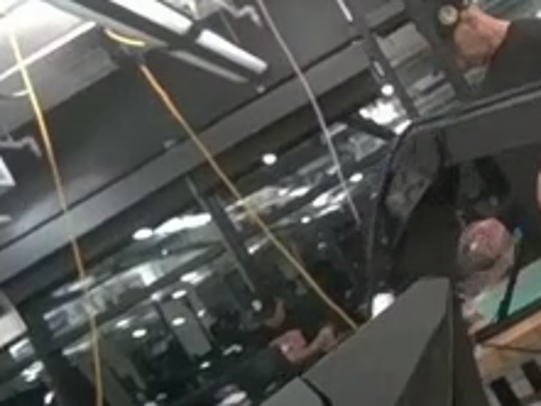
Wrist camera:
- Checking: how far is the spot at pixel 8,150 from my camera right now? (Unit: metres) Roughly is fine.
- The camera is 5.02 metres from the spot at pixel 8,150.
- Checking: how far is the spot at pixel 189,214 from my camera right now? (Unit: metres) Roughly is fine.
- The camera is 4.80 metres from the spot at pixel 189,214.
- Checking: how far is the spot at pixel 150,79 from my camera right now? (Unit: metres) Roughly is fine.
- The camera is 4.83 metres from the spot at pixel 150,79.
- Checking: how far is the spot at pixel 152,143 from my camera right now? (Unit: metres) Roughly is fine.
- The camera is 4.84 metres from the spot at pixel 152,143.
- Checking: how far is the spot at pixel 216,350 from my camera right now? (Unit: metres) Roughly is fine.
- The camera is 4.75 metres from the spot at pixel 216,350.
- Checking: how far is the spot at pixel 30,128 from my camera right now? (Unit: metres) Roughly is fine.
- The camera is 5.01 metres from the spot at pixel 30,128.
